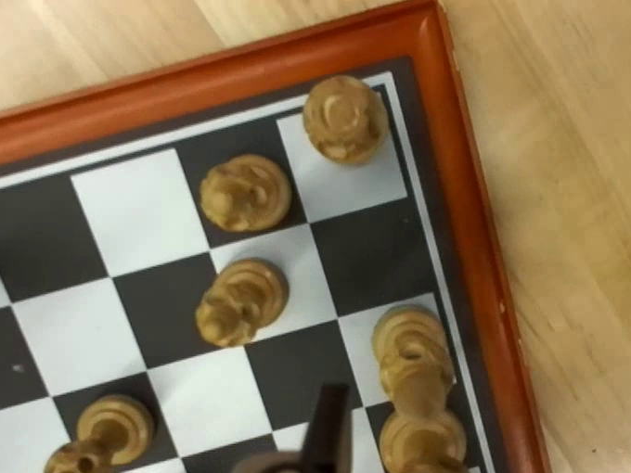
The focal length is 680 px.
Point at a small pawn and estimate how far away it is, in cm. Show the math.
Position in the image: (242, 302)
Edges: (216, 278), (263, 326)
Span in pixels = sqrt((263 - 216)**2 + (326 - 278)**2) = 67 px
True span ~ 2.2 cm
Distance = focal length * true span / span in pixels = 680 * 2.2 / 67 = 22.3 cm
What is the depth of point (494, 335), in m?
0.281
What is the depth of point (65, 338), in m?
0.266
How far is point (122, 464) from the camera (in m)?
0.270
